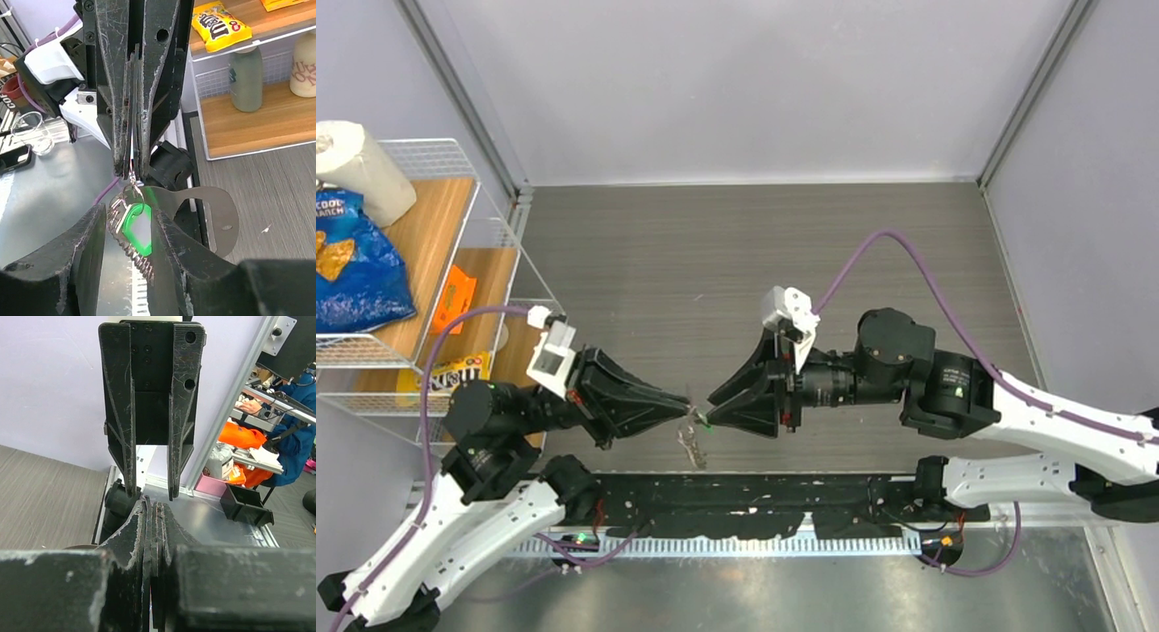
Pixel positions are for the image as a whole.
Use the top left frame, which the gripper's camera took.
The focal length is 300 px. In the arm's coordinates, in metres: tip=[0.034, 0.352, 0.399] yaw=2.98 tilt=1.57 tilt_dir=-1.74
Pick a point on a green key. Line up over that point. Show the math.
Green key: at (136, 225)
Spot straight below the gripper: (135, 228)
Offset right in the image ≈ 0.001 m
Offset up in the image ≈ 0.002 m
Image right, in the arm's axes = (cos(yaw), sin(yaw)) = (cos(2.98), sin(2.98)) = (-0.987, 0.161)
Image up, in the arm's axes = (-sin(yaw), cos(yaw)) = (-0.161, -0.987)
Move = offset right × image right + offset up × image up = 0.001 × (-0.987, 0.161) + 0.002 × (-0.161, -0.987) = (-0.001, -0.002) m
New position = tip + move = (0.034, 0.352) + (-0.001, -0.002) = (0.033, 0.350) m
Length of the move = √((-0.001)² + (-0.002)²) = 0.002 m
Already lined up (within 0.02 m)? 0.002 < 0.02, so yes
